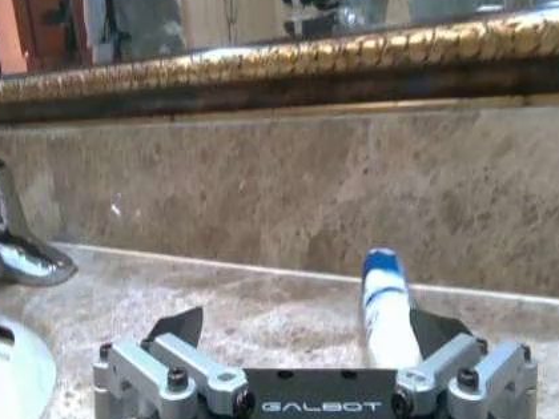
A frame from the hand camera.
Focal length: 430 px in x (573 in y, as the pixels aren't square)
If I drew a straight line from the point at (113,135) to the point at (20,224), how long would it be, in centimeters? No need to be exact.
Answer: 14 centimeters
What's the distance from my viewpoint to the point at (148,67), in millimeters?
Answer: 452 millimeters
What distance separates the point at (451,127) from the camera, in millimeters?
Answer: 359 millimeters
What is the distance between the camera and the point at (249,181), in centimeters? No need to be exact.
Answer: 45 centimeters
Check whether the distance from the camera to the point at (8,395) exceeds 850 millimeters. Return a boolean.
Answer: false
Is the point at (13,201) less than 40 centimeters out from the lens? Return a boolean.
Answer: false
